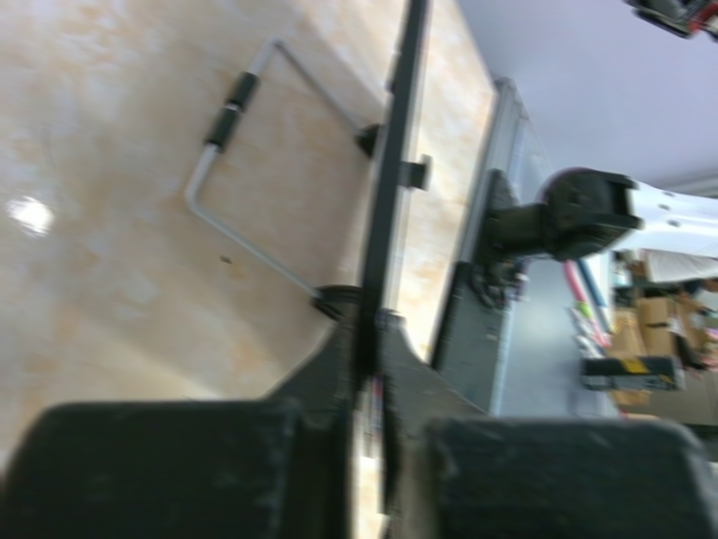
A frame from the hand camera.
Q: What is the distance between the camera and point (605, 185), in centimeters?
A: 44.3 centimeters
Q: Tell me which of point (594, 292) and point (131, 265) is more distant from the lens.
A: Point (594, 292)
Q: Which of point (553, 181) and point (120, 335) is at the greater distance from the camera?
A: Point (553, 181)
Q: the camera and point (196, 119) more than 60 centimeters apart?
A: No
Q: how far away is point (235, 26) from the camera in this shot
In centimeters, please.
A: 27.3 centimeters
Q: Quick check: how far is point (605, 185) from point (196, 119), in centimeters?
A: 39.3 centimeters
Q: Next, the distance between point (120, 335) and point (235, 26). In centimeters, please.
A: 20.0 centimeters
